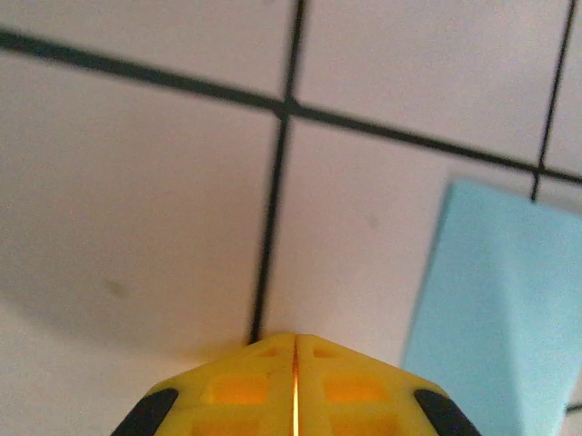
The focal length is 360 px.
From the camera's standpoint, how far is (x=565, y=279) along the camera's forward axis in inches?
5.69

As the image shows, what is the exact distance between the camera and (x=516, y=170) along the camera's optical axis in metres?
0.12

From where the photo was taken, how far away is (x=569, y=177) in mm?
135

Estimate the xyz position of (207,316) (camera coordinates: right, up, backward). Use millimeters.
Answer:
(-19, -22, -84)

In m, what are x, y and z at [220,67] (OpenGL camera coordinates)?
(-0.015, 0.033, -0.077)

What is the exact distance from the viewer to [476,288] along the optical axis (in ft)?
0.40

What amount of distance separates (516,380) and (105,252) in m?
0.15

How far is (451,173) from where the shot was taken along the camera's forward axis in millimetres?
109

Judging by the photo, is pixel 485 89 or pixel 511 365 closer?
pixel 485 89

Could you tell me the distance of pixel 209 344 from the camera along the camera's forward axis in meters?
0.09

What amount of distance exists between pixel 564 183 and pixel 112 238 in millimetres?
154

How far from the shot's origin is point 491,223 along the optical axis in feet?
0.40

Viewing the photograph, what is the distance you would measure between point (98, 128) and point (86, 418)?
61mm

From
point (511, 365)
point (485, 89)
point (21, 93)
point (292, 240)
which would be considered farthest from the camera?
point (511, 365)

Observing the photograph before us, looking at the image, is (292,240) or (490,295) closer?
(292,240)

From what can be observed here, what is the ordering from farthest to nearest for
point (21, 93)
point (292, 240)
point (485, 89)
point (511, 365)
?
point (511, 365), point (485, 89), point (292, 240), point (21, 93)

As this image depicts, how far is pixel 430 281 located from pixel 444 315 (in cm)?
1.5

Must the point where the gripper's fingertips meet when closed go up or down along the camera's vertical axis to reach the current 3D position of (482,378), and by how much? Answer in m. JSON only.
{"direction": "down", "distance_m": 0.024}

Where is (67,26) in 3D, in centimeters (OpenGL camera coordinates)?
(-4.0, 3.5, -6.4)

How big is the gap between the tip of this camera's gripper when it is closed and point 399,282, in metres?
0.04

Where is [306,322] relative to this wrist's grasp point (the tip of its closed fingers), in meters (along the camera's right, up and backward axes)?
(0.003, 0.007, -0.002)

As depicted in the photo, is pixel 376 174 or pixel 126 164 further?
pixel 376 174

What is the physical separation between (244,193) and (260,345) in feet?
0.12

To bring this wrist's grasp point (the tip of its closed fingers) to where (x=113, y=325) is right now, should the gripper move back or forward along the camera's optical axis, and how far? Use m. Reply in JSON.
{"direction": "back", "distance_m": 0.018}

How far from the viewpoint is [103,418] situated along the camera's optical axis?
0.08 m

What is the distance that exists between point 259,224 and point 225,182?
13mm

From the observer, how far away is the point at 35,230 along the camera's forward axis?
6.7cm
